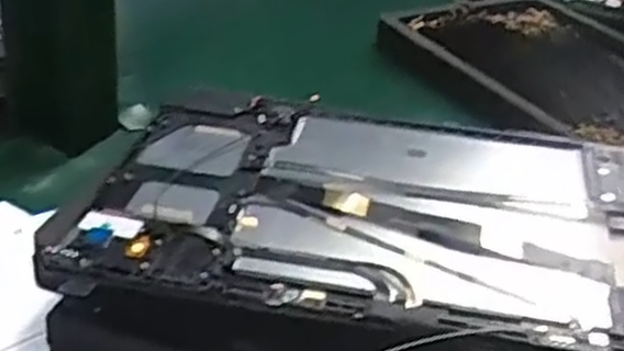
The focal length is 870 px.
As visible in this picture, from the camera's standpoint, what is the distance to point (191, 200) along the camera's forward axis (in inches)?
13.70

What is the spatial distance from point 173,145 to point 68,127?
0.10 m

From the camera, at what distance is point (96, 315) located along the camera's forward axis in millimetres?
327

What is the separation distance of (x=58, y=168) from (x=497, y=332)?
0.865 ft

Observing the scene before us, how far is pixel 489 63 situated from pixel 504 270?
0.29 metres

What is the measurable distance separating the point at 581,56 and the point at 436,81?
0.361 feet

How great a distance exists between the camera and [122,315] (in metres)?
0.33

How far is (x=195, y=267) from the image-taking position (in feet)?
1.01

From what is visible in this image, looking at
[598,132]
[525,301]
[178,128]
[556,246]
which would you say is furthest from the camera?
[598,132]

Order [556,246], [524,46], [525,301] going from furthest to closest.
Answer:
1. [524,46]
2. [556,246]
3. [525,301]

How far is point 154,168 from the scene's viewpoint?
36.5 cm

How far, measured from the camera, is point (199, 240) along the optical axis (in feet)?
1.05

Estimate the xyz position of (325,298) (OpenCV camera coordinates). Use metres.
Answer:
(0.005, 0.042, 0.298)

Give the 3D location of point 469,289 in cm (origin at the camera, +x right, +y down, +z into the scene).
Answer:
(5.5, 4.0, 30.8)

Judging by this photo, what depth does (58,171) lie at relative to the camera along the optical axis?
453 millimetres

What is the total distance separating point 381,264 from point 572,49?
35.3 cm

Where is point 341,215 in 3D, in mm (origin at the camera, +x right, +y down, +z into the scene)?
(11, 16, 344)

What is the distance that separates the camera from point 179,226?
0.33 meters

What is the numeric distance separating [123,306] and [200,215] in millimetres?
44

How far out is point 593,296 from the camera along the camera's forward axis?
30.6 centimetres

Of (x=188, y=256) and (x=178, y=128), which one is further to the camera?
(x=178, y=128)

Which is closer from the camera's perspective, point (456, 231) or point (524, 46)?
point (456, 231)

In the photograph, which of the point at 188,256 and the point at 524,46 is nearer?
the point at 188,256
